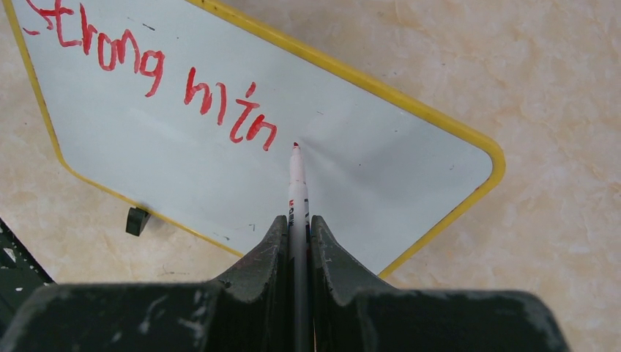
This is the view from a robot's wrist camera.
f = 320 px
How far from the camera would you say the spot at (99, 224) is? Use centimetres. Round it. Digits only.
32
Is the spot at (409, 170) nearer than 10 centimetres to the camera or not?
nope
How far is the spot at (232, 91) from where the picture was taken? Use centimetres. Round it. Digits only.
18
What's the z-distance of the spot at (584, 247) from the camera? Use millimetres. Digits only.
344
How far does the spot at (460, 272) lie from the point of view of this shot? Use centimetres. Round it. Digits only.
34
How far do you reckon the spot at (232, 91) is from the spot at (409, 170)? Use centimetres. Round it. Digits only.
11
